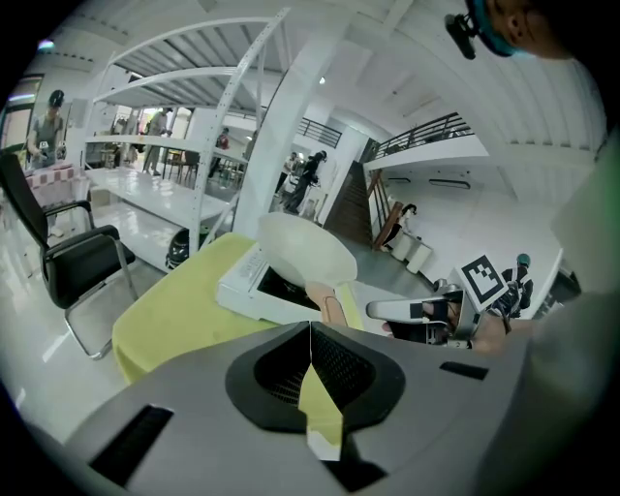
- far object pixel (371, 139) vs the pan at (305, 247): pixel (371, 139)
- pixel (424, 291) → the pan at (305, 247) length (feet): 9
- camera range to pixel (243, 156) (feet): 3
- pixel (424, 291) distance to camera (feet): 7
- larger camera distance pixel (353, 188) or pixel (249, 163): pixel (353, 188)
